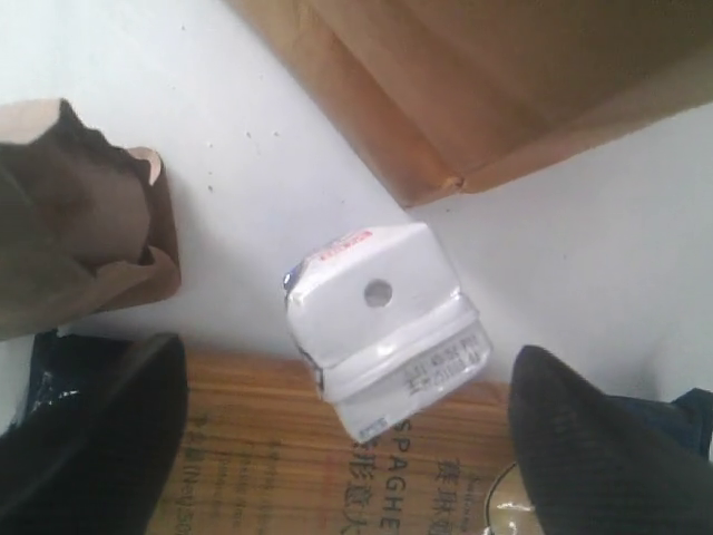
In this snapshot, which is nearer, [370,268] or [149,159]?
[370,268]

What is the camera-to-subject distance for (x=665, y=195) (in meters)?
0.267

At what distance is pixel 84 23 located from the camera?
0.803ft

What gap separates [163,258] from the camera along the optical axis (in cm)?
21.6

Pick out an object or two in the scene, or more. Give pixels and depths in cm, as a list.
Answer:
- small white-blue carton [379, 323]: 14.2 cm

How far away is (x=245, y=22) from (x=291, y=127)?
4.9 centimetres

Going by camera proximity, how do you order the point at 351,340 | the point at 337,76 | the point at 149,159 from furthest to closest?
the point at 149,159
the point at 337,76
the point at 351,340

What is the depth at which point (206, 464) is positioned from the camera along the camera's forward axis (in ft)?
0.687

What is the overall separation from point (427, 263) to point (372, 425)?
4.4 cm

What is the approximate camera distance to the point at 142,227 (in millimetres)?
204

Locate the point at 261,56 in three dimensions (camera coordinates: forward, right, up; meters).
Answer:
(0.252, -0.043, 0.085)

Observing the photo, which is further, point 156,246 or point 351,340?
point 156,246

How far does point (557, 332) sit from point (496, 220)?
0.195 ft

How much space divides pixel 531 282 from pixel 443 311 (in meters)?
0.128

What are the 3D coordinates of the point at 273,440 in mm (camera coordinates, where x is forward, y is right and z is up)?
(213, -31, -77)

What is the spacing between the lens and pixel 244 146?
248 mm

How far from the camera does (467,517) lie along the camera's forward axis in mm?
219

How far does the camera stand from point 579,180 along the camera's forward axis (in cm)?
26.3
